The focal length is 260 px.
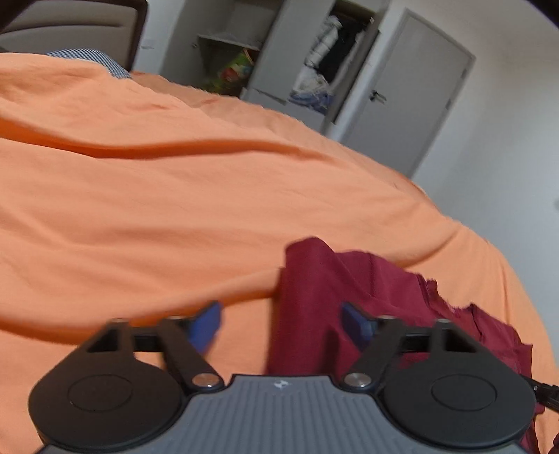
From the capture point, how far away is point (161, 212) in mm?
228

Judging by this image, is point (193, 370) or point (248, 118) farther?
point (248, 118)

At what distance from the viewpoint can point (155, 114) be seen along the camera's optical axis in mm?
384

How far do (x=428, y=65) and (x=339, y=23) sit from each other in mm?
1007

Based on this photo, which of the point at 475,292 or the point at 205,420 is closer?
the point at 205,420

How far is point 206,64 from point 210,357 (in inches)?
133.38

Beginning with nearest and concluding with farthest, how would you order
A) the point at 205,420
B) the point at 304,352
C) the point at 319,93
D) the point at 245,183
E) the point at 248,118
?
the point at 205,420
the point at 304,352
the point at 245,183
the point at 248,118
the point at 319,93

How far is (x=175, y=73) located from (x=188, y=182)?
2717 millimetres

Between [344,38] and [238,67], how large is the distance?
3.732ft

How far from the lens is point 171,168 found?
0.987ft

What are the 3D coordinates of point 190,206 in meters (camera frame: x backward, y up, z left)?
(-0.255, 0.033, 0.095)

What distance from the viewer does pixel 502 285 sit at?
456 mm

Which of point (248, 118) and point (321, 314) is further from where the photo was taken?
point (248, 118)

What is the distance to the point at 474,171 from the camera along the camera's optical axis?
1974 millimetres

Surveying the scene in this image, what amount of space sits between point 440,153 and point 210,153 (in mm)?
2817

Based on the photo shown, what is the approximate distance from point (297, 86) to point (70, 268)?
104.37 inches

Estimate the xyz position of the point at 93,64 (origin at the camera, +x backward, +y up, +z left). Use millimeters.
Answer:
(-402, 437, 472)

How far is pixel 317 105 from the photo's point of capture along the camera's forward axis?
2.33 m

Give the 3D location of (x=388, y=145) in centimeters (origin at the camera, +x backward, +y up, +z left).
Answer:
(-245.4, 99.1, -111.8)

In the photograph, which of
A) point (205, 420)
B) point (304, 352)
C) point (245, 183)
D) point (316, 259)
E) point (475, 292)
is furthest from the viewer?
point (475, 292)

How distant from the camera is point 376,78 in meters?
2.08

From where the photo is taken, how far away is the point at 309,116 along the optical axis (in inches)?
94.35

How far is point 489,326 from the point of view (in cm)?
31.4
